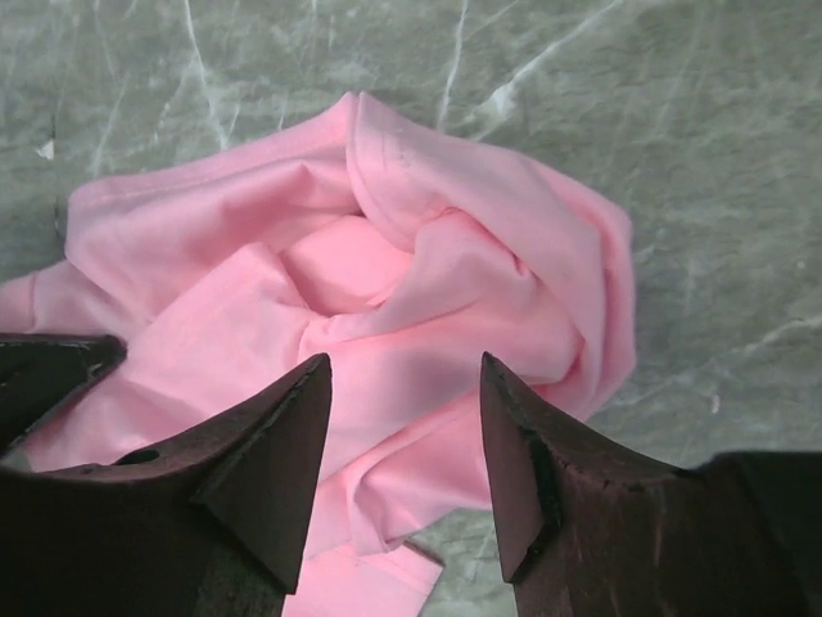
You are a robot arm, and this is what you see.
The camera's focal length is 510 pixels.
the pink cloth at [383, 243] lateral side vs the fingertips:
left
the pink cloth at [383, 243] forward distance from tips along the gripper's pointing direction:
3.4 inches
